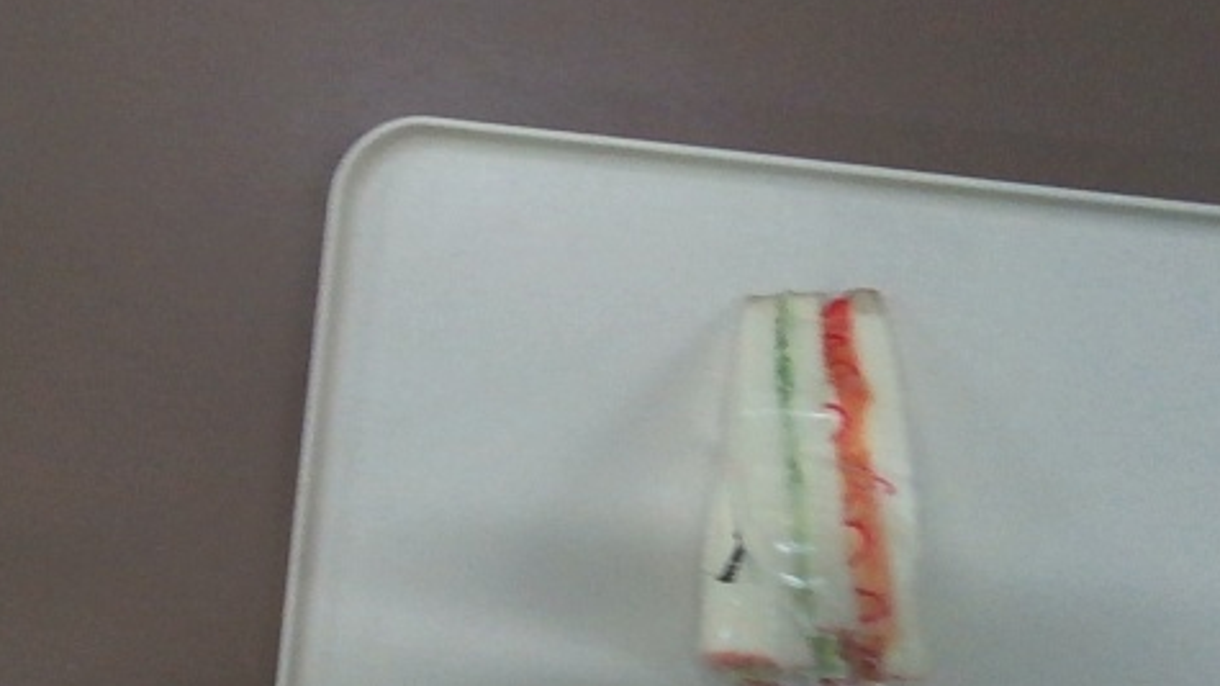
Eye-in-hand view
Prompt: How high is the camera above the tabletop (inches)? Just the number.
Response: 15.0

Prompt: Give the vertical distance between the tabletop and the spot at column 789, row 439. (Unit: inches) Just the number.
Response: 0.8

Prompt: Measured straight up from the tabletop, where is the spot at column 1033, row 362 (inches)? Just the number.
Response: 0.0

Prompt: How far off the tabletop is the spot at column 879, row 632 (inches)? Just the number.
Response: 1.5

